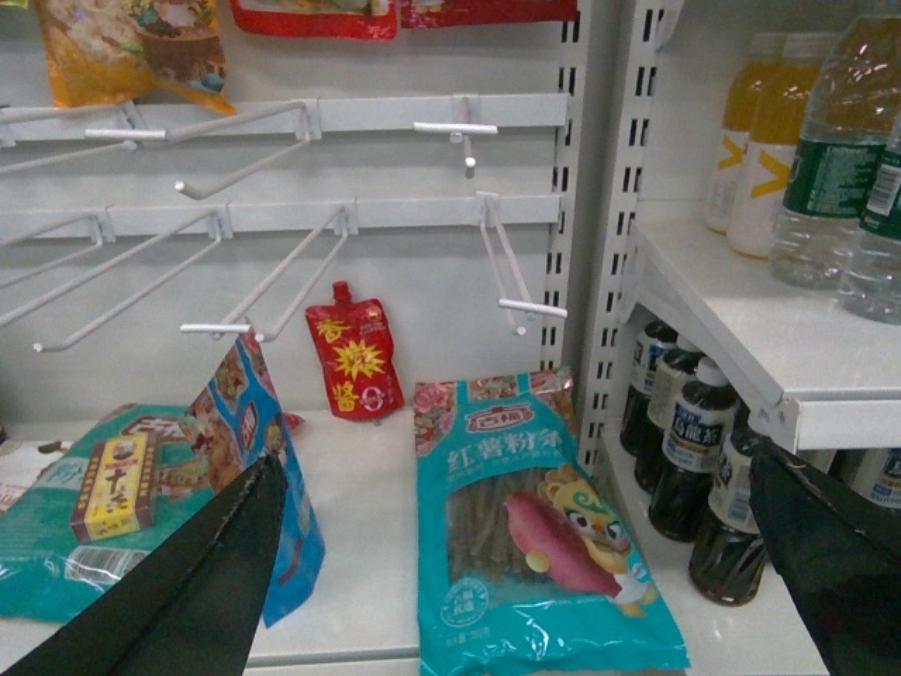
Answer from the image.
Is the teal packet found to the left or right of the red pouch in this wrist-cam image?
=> right
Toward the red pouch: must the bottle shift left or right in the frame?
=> left
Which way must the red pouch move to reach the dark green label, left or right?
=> right
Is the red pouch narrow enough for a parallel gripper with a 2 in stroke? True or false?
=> false
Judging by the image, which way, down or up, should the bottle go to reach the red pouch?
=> down
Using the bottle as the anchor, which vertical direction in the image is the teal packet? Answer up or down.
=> down
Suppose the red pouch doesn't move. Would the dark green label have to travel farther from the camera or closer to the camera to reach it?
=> farther
